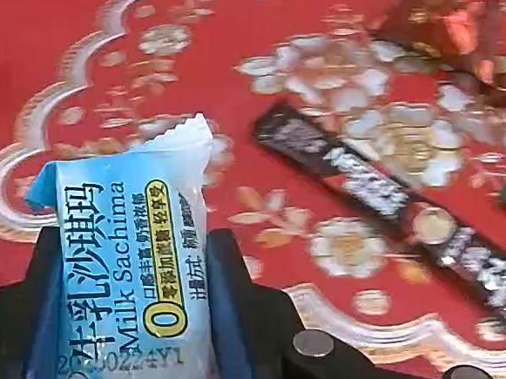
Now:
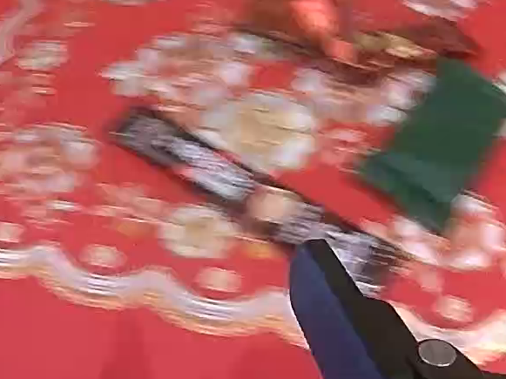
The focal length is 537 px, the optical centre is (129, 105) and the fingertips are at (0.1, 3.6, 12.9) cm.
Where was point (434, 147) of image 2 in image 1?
out of view
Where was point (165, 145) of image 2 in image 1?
[320, 152]
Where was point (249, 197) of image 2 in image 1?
[403, 214]
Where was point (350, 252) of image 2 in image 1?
[498, 279]
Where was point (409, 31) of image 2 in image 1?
out of view
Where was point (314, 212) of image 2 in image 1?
[469, 235]
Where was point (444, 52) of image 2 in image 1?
out of view
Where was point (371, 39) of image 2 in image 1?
out of view
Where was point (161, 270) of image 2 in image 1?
[308, 287]
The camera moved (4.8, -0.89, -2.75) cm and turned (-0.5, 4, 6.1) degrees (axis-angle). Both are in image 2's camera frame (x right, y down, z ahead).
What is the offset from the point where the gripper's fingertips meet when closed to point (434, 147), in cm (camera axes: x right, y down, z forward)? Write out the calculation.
Match in image 1: out of view, so can't triangulate
Depth by eye ≈ 21.6 cm
Right of the camera ≈ 13.9 cm
Down from the camera ≈ 1.9 cm
From the fingertips = (right, down, depth) − fingertips = (13.9, 1.9, 21.6) − (0.1, 3.6, 12.9) = (13.8, -1.7, 8.7) cm
Would closing now pinch that exact spot? no
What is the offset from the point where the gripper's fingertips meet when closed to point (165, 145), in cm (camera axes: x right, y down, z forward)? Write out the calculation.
Match in image 1: (320, 152)
Lens distortion: small
With the camera's turn undone = (320, 152) rotated by (0.5, -4, -6.1) degrees = (282, 128)
Parallax in x = 282 − 165 = 117 px
Pixels from centre = 282 − 129 = 153 px
Depth = (focal length × move right − pixels from centre × move ahead) ÷ parallax = (537 × 4.8 − 153 × (-2.75)) ÷ 117 = (2577.6 − (-420.75)) ÷ 117 = 2998.35 ÷ 117 = 25.6 cm
Right of the camera = (x − centre x) × depth ÷ focal length = (165 − 129) × 25.6 ÷ 537 = 1.7 cm
Down from the camera = (y − centre y) × depth ÷ focal length = (145 − 105) × 25.6 ÷ 537 = 1.9 cm
From the fingertips = (right, down, depth) − fingertips = (1.7, 1.9, 25.6) − (0.1, 3.6, 12.9) = (1.6, -1.7, 12.7) cm
Would closing now pinch that exact spot? no
